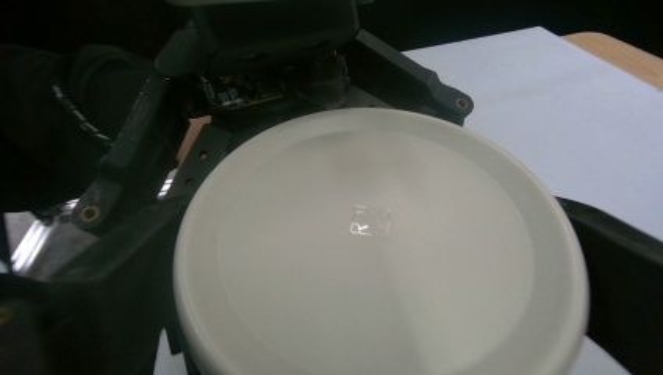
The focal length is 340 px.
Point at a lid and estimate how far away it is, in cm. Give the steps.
Pixel: (379, 258)
Endpoints: (179, 242), (576, 242)
Span in pixels = 576 - 179 = 397 px
Real span ≈ 8.5 cm
Depth = focal length * real span / span in pixels = 340 * 8.5 / 397 = 7.3 cm
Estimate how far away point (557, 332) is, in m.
0.064
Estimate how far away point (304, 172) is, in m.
0.089
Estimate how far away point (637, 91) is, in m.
0.364
